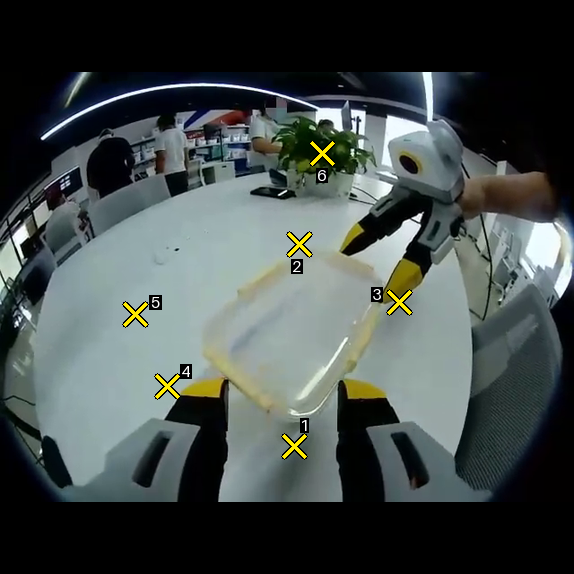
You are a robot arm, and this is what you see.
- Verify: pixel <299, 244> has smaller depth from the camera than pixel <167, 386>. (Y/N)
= N
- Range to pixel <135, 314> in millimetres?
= 224
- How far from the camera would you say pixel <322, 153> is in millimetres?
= 512
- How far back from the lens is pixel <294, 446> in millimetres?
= 128
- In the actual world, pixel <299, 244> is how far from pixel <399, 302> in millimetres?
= 217
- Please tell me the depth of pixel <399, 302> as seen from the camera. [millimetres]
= 259
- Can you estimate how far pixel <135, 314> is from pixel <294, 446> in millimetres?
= 275
